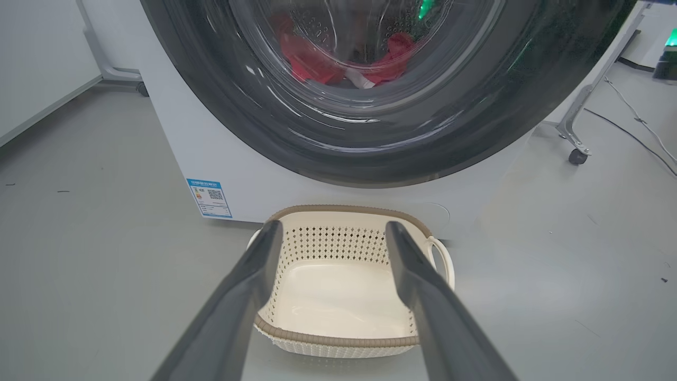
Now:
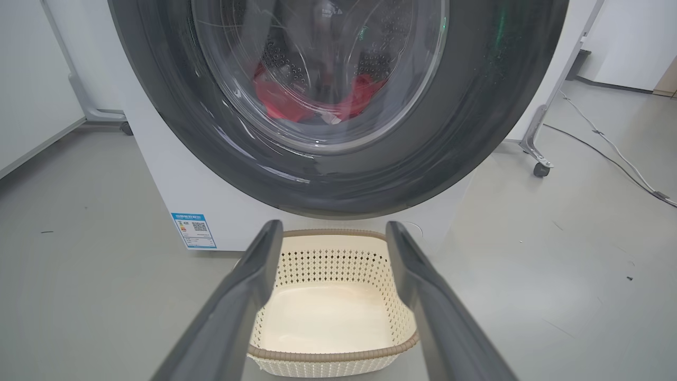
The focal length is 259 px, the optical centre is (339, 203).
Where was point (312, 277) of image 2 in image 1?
[328, 254]
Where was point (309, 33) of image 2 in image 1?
out of view
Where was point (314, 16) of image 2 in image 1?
out of view
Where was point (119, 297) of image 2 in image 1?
[134, 261]
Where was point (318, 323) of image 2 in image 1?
[333, 300]
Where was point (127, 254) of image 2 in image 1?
[142, 217]
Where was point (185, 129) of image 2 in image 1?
[203, 87]
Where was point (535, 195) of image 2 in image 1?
[569, 184]
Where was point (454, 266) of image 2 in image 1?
[477, 253]
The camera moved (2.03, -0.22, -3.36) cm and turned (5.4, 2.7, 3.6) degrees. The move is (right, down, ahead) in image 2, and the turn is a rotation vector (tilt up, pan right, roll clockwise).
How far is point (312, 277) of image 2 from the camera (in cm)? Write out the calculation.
In image 1: (328, 254)
Lens distortion: small
Without the rotation = (328, 254) rotated by (-5.4, -2.7, -3.6) degrees = (319, 281)
Disparity in x = 319 - 312 = 7 px, too small to triangulate
Depth: about 56.2 cm
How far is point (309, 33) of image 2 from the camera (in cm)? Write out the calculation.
In image 1: out of view, so can't triangulate
Depth: about 37.4 cm
